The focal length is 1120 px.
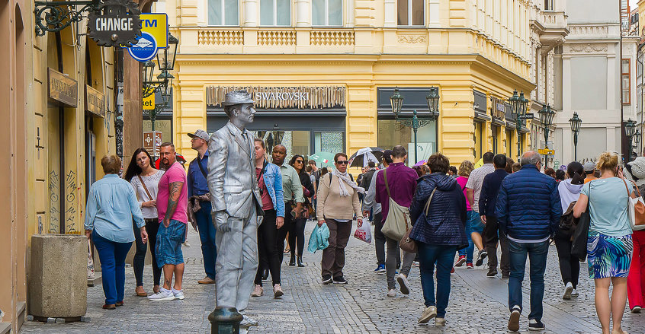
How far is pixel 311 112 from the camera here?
120 ft

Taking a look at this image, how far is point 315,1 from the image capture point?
36648 mm

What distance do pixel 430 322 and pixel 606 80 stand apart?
56.2 m

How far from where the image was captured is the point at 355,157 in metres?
30.9

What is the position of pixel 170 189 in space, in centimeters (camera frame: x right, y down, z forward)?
(-185, 27, 1361)

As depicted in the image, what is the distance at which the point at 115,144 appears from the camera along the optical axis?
2002cm

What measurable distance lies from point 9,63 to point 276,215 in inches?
184

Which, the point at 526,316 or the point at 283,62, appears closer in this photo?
the point at 526,316

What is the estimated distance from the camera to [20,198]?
408 inches

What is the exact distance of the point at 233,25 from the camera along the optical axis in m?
36.5

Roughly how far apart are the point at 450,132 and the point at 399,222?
76.0 ft

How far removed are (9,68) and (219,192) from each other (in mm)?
2083

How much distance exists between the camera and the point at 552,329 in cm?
1132

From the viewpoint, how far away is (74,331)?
421 inches

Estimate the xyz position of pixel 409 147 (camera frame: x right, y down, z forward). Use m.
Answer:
(2.86, -0.66, 36.91)

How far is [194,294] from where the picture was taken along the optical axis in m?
14.2

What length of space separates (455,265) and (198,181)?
20.5 feet

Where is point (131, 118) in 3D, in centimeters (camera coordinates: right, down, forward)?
(-378, -97, 2216)

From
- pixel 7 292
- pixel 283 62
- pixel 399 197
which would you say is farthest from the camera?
pixel 283 62

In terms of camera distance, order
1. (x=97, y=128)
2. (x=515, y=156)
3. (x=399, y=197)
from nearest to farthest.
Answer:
(x=399, y=197), (x=97, y=128), (x=515, y=156)

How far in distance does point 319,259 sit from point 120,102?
15.5ft

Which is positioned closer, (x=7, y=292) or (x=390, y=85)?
(x=7, y=292)

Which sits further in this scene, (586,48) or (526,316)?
(586,48)
